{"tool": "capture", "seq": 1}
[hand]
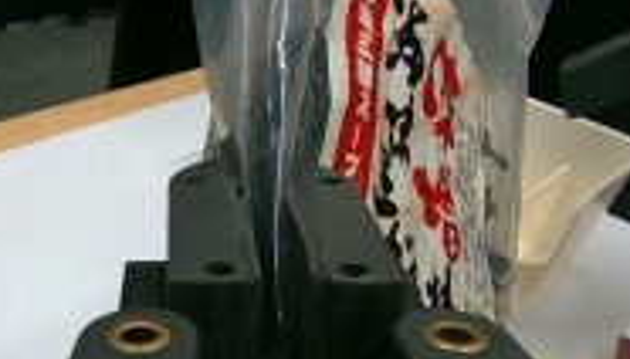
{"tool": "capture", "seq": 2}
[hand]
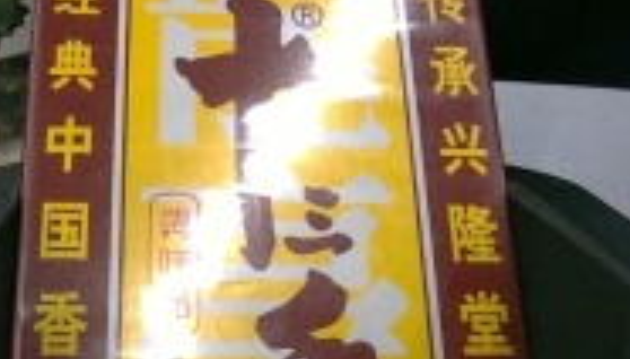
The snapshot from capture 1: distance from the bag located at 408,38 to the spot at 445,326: 7.7 centimetres.
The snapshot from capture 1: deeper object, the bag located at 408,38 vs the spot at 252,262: The bag located at 408,38.
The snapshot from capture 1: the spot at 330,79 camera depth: 12.7 centimetres.
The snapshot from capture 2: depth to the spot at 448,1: 9.4 centimetres.
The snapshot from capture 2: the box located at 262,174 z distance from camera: 8.1 centimetres.
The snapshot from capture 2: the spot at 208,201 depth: 7.9 centimetres.
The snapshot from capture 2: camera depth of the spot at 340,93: 8.7 centimetres.
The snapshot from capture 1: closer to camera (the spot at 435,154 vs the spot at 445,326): The spot at 445,326.
